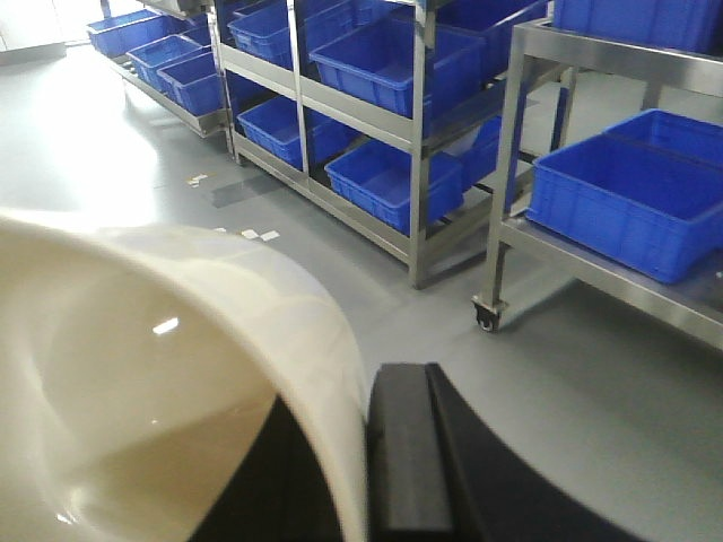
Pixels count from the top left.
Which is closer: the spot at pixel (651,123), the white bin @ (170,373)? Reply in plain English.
Looking at the spot at pixel (651,123) and the white bin @ (170,373), what sits nearer the lens is the white bin @ (170,373).
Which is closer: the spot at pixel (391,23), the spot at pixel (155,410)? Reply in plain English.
Looking at the spot at pixel (391,23) and the spot at pixel (155,410), what sits nearer the lens is the spot at pixel (155,410).
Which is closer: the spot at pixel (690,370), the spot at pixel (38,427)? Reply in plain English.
Looking at the spot at pixel (690,370) and the spot at pixel (38,427), what sits nearer the lens is the spot at pixel (38,427).
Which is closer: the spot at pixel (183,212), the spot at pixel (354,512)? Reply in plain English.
Looking at the spot at pixel (183,212) and the spot at pixel (354,512), what sits nearer the lens is the spot at pixel (354,512).
